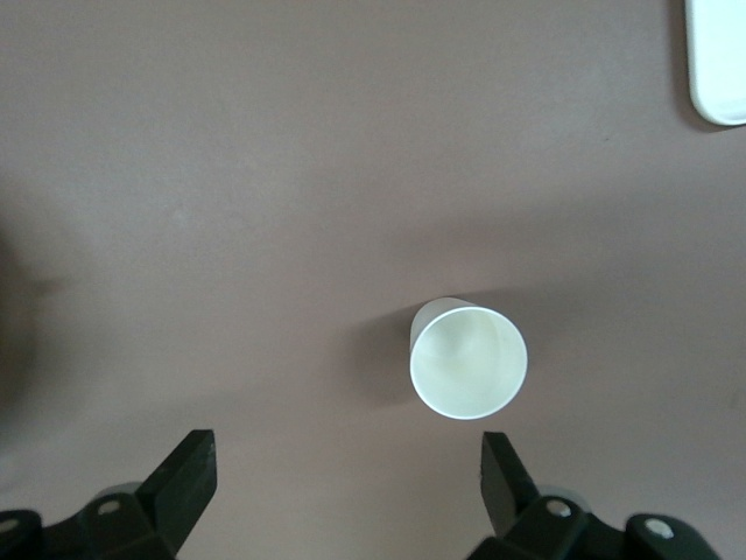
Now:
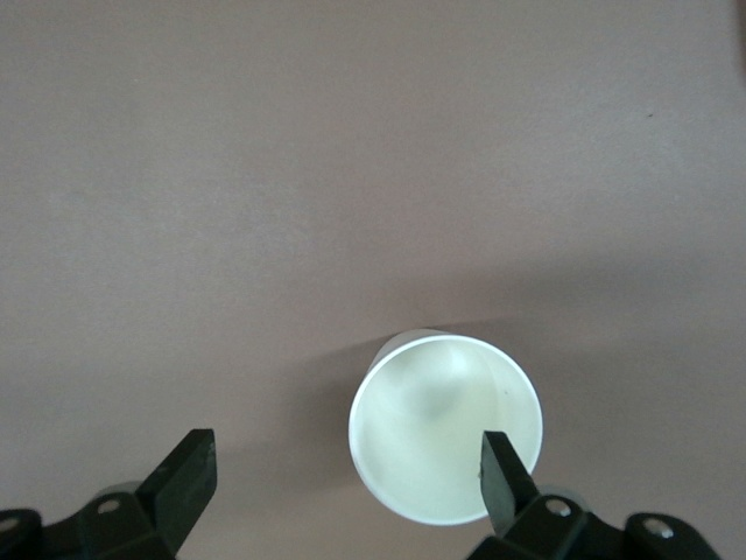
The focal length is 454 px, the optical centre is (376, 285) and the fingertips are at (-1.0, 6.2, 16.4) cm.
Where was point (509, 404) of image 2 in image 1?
[508, 347]
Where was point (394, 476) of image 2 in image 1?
[434, 393]
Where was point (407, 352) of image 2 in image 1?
[437, 322]
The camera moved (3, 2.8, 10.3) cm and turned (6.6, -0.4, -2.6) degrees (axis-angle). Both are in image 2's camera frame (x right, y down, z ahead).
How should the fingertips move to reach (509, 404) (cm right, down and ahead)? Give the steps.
Same point in image 1: (508, 347)
Lens distortion: small
Without the rotation = (508, 347) rotated by (-6.6, 0.4, 2.6) degrees = (510, 408)
Shift in y = 408 - 404 = 4 px, too small to triangulate
Depth by eye: about 21.0 cm
Right of the camera = (x - centre x) * depth / focal length = (509 - 376) * 21.0 / 454 = 6.2 cm
Down from the camera = (y - centre y) * depth / focal length = (404 - 285) * 21.0 / 454 = 5.5 cm
From the fingertips = (right, down, depth) - fingertips = (6.2, 5.5, 21.0) - (-1.0, 6.2, 16.4) = (7.2, -0.7, 4.6) cm
Between the fingers? no
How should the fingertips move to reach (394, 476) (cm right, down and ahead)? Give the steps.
Same point in image 1: (434, 393)
Lens distortion: small
Without the rotation = (434, 393) rotated by (-6.6, 0.4, 2.6) degrees = (433, 453)
Shift in x = 433 - 394 = 39 px
Pixels from centre = 433 - 376 = 57 px
Depth = (focal length * move right - pixels from centre * move ahead) / shift = (454 * 3 - 57 * 10.3) / 39 = (1362 - 587.1) / 39 = 774.9 / 39 = 19.9 cm
Right of the camera = (x - centre x) * depth / focal length = (394 - 376) * 19.9 / 454 = 0.8 cm
Down from the camera = (y - centre y) * depth / focal length = (476 - 285) * 19.9 / 454 = 8.4 cm
From the fingertips = (right, down, depth) - fingertips = (0.8, 8.4, 19.9) - (-1.0, 6.2, 16.4) = (1.8, 2.2, 3.5) cm
Between the fingers? no
